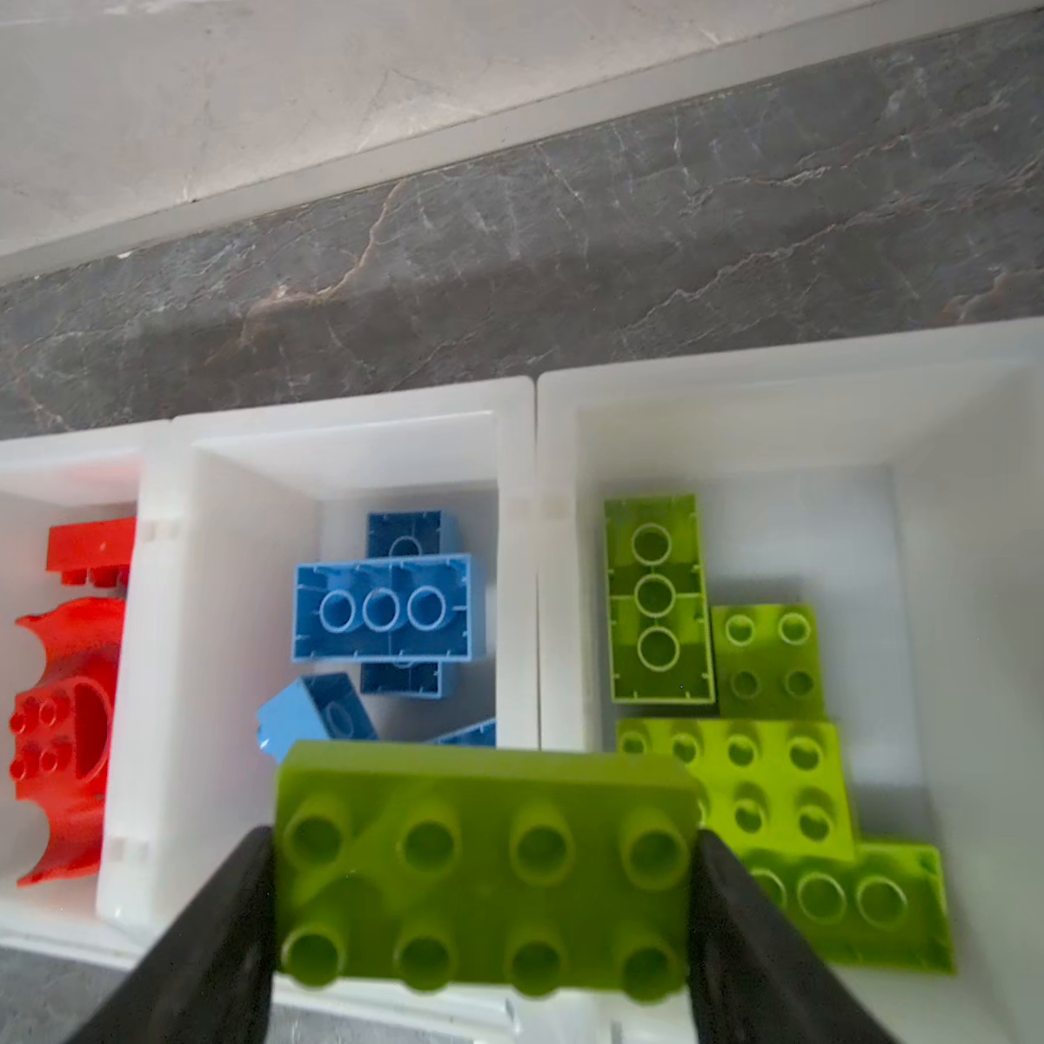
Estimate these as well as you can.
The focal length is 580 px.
1. how big is the lime green lego at (462, 864) lengthwise
~0.056 m.
2. The green brick at (764, 766) vs the lime green lego at (462, 864), which is nearer the lens?
The lime green lego.
3. The green brick at (764, 766) from the blue brick at (381, 611), distance?
~0.123 m.
